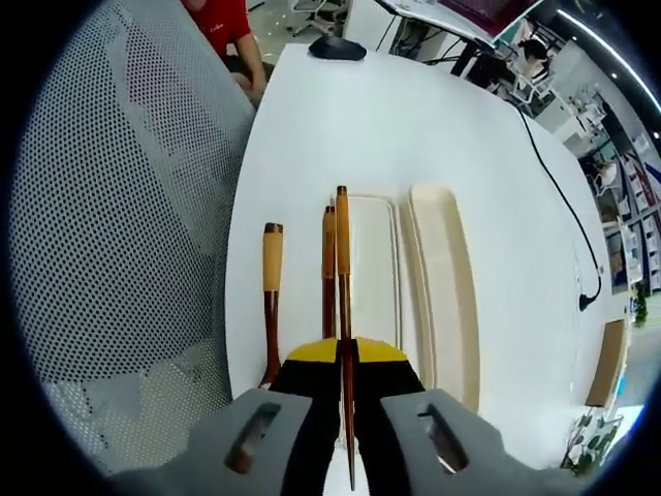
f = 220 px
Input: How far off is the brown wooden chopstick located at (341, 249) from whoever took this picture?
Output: 13.8 cm.
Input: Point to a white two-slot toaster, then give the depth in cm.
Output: This image doesn't seem to have a white two-slot toaster in it.
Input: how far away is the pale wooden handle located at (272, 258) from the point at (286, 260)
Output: 1.3 cm.
